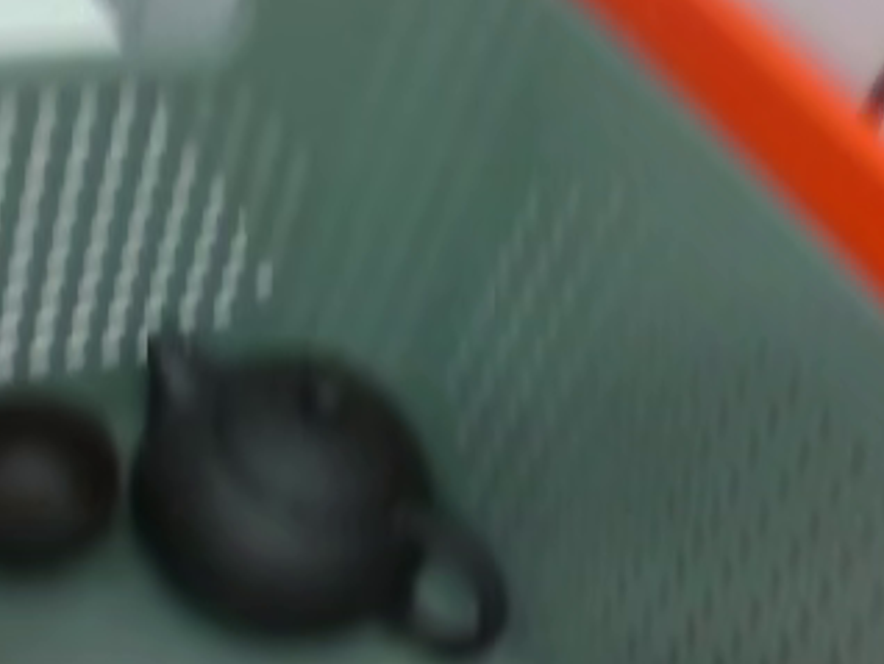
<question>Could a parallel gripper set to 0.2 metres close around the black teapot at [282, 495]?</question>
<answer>Yes.</answer>
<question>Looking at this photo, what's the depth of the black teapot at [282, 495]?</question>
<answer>The depth is 0.431 metres.</answer>
